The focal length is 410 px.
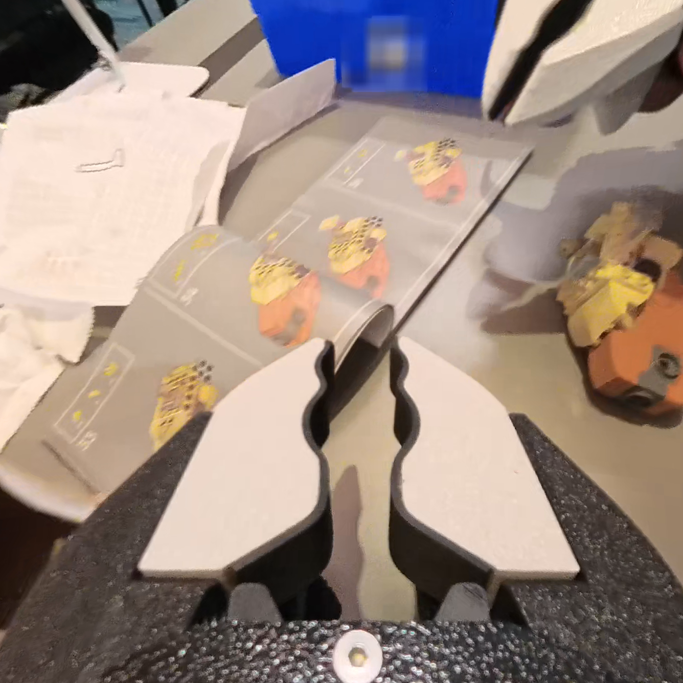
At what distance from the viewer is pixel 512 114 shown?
0.157 meters

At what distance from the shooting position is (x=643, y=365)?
170mm

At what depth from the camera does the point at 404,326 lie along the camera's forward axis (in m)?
0.234

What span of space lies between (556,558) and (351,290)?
17.2cm

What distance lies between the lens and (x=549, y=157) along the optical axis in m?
0.295

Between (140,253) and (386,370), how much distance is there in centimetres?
18.5

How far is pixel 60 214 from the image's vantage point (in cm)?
30.9

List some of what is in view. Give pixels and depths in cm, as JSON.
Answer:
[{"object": "instruction booklet", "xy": [351, 215], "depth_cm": 29.3}]

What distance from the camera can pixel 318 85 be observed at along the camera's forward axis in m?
0.369

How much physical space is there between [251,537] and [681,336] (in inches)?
8.14

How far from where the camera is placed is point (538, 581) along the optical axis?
0.057 metres

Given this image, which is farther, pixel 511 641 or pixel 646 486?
pixel 646 486

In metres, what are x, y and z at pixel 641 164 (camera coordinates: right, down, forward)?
(0.201, -0.116, 0.274)

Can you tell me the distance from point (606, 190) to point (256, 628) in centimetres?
31.3

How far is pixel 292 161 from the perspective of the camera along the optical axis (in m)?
0.349

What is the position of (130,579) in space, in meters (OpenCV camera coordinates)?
(-0.031, 0.036, 0.060)
